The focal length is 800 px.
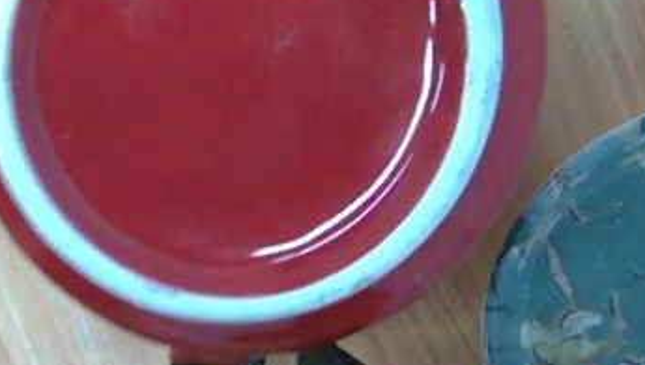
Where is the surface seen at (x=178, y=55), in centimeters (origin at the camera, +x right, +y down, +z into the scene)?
(-2.0, -1.7, 10.9)

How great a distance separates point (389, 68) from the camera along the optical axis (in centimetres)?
11.0

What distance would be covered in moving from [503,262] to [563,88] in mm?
40

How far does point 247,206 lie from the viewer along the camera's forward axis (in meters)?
0.11

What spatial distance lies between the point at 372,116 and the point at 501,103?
0.02 meters

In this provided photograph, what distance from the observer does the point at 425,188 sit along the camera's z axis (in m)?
0.11

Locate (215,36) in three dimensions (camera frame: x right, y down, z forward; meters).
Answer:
(-0.015, -0.019, 0.109)

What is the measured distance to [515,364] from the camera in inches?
7.44

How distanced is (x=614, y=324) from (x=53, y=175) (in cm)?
13.5

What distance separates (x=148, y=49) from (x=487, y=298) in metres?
0.10

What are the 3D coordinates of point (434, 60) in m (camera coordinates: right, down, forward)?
(0.013, -0.015, 0.110)

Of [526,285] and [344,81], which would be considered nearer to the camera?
[344,81]

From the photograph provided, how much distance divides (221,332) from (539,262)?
10.1cm

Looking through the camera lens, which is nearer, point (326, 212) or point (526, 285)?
point (326, 212)

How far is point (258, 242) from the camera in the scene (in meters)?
0.11

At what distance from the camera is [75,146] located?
0.11 meters

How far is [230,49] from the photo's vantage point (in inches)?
4.31

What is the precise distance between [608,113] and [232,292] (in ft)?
0.37

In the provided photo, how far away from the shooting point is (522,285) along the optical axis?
192 millimetres

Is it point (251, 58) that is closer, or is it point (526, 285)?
point (251, 58)

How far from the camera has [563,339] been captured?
7.61 inches
